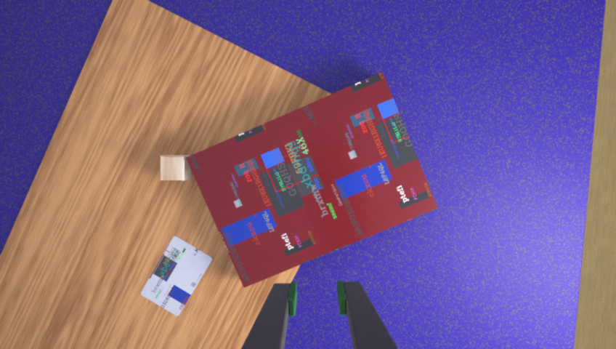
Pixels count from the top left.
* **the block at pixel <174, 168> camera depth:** 45.1 centimeters
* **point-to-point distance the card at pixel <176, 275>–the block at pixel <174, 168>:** 13.6 centimeters
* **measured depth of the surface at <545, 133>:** 46.3 centimeters
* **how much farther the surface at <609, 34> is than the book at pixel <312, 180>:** 81.5 centimeters
